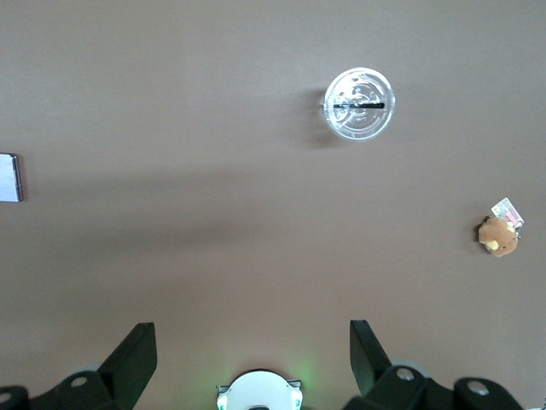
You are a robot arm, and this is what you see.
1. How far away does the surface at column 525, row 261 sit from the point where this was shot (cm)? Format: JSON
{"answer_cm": 68.0}
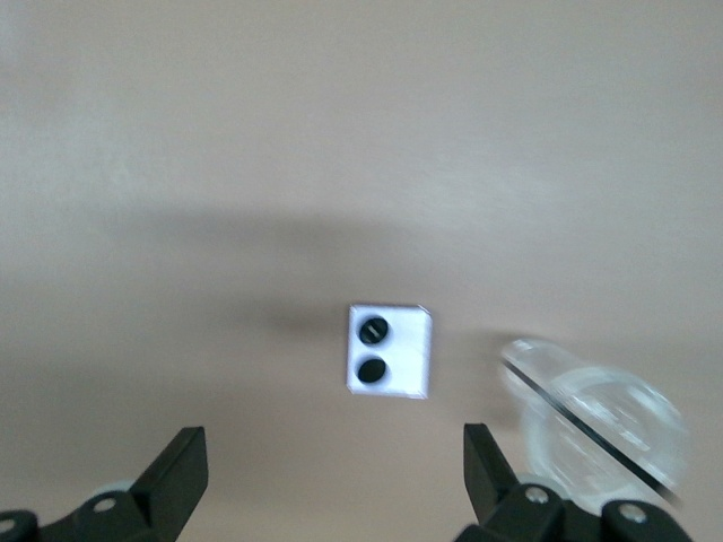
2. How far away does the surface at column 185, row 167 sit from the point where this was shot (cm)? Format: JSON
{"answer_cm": 41.6}
